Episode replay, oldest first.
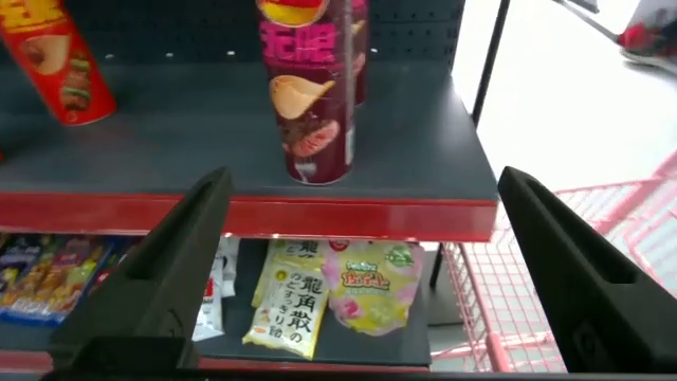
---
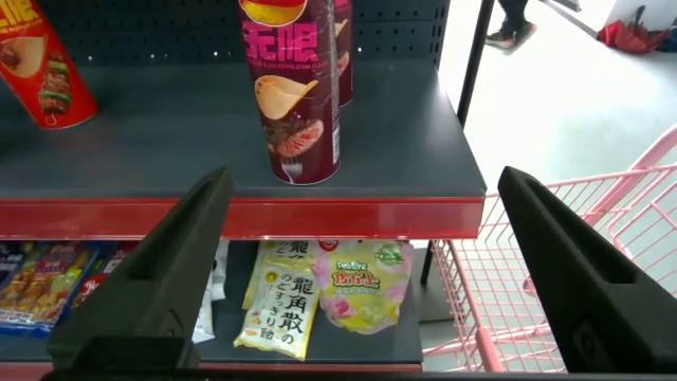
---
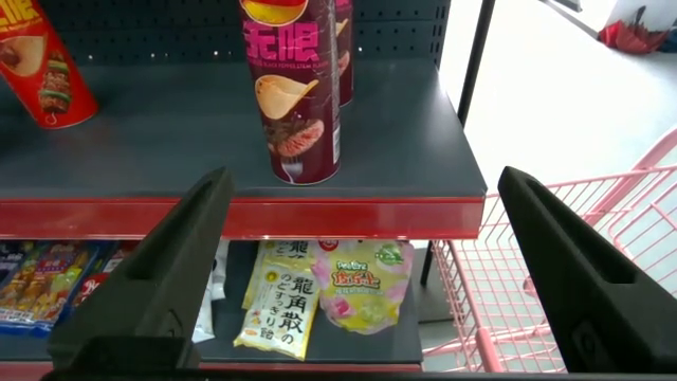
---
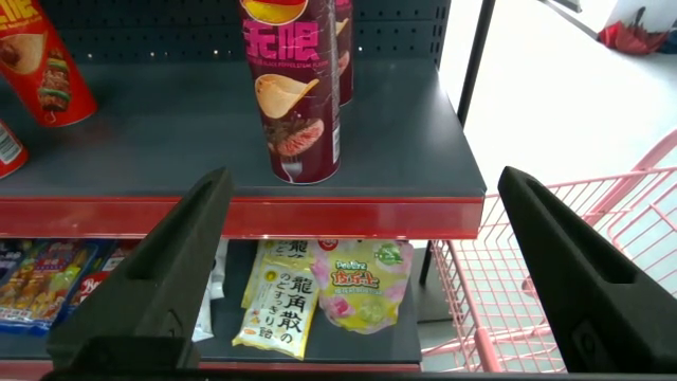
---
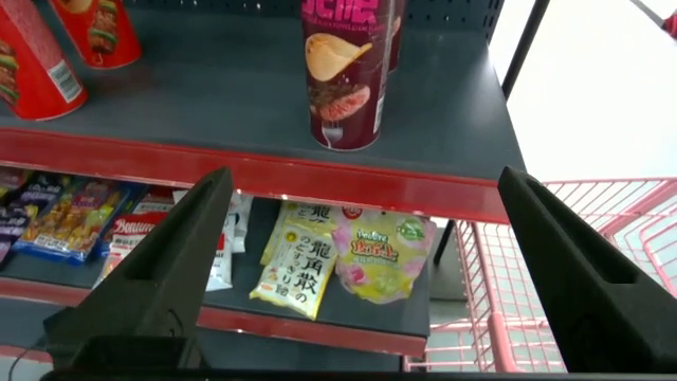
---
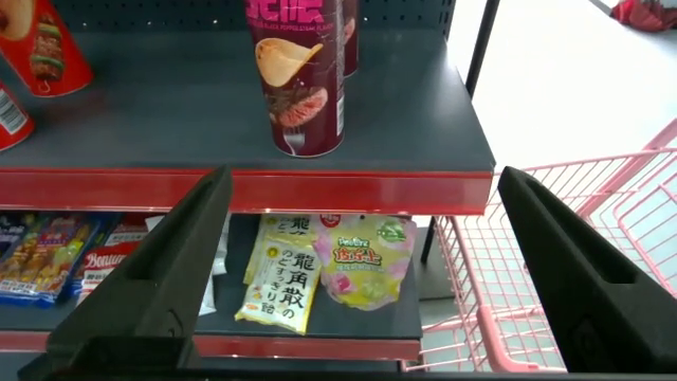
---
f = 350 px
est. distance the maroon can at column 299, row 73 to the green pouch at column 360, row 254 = 37.6 centimetres
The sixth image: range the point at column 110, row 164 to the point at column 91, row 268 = 48.7 centimetres
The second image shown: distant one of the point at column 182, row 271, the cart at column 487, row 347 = The cart at column 487, row 347
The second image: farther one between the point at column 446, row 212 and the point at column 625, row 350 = The point at column 446, row 212
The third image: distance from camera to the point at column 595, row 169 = 183.2 centimetres
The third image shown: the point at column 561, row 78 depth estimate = 244.8 centimetres
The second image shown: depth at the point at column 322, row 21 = 22.6 centimetres
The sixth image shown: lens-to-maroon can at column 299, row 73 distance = 24.6 centimetres
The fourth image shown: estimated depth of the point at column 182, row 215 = 9.6 centimetres
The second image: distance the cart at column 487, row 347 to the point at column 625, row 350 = 40.4 centimetres
